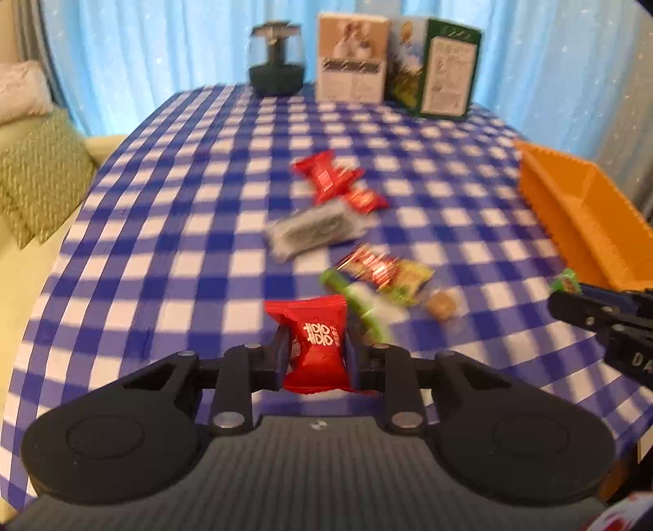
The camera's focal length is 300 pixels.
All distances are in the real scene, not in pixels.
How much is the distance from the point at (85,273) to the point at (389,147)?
~0.420 m.
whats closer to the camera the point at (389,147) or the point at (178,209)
The point at (178,209).
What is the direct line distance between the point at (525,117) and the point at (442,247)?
~0.823 m.
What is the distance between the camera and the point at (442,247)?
~0.283 m.
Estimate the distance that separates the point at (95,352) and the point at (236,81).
~0.909 m.
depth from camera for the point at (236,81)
~0.831 m.
